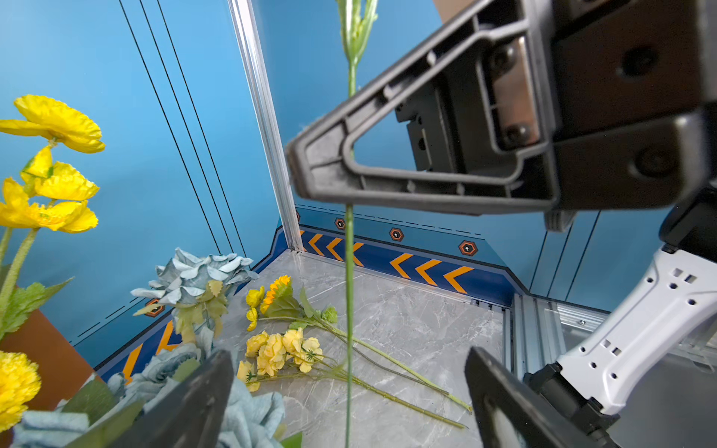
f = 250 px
How much larger is the depth of the spot at pixel 559,368 than that of the spot at pixel 455,79 (cm)? 25.8 centimetres
Which sits closer to the camera, the spot at pixel 617,79 or the spot at pixel 425,273, in this frame? The spot at pixel 617,79
Tell me the distance from the viewpoint to the spot at pixel 270,428. (in cm) 14.3 centimetres
Guess how far the spot at pixel 161,85 is from the lens. (in cm) 54.2 centimetres
